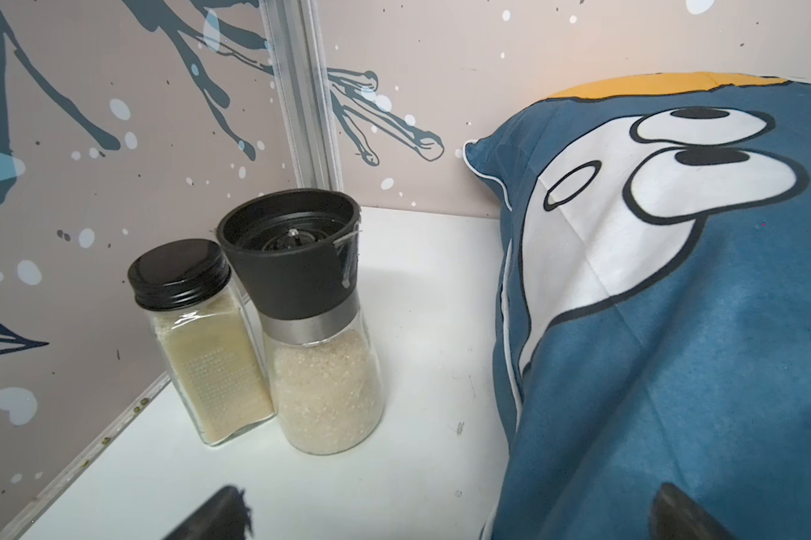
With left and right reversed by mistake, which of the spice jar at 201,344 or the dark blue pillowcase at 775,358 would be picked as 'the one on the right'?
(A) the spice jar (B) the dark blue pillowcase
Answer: A
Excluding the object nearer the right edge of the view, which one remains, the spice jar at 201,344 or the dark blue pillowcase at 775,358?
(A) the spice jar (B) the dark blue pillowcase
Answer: A
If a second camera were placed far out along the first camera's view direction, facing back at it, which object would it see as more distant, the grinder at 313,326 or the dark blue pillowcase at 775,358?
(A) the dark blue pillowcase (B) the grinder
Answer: A
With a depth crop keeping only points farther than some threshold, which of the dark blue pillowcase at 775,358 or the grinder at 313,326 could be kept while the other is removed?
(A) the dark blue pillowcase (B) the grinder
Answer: B
